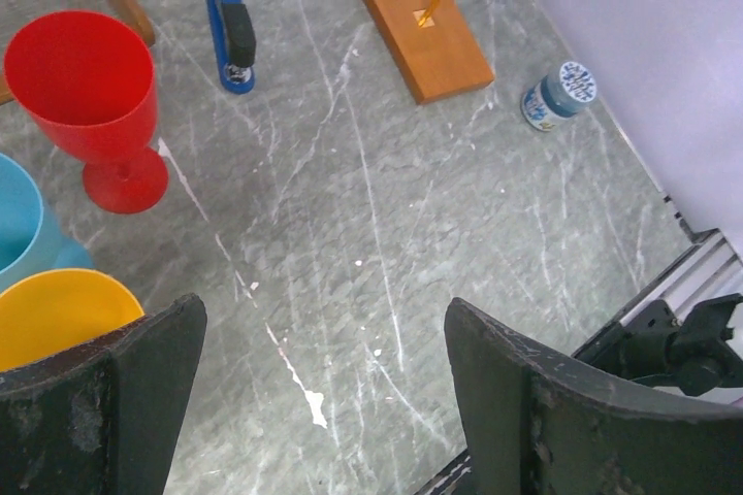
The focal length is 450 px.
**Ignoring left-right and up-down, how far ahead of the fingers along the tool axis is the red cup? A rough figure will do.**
I'd say 216 mm.

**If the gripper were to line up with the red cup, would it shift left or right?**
Should be left.

